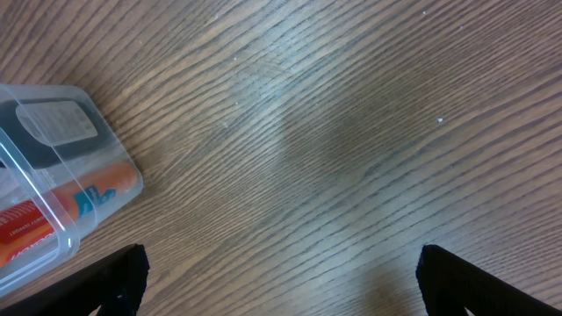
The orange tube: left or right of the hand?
left
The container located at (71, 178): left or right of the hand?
left
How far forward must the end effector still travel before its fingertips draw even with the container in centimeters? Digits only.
10.3
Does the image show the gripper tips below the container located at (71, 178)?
yes
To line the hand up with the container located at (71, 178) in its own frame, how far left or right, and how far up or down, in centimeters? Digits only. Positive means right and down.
(-14.8, 2.6)
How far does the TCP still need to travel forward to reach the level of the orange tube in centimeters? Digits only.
6.6
